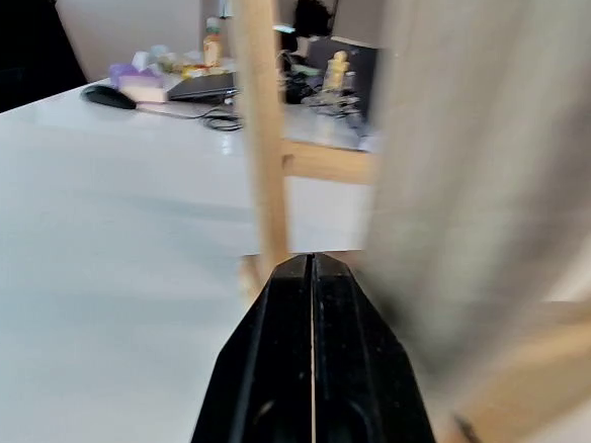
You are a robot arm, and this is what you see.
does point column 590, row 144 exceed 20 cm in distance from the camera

No

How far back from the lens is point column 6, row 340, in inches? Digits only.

8

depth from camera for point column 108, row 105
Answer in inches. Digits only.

26

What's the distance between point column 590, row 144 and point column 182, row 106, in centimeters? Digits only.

83

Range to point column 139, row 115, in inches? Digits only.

26

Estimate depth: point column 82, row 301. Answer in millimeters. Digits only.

239

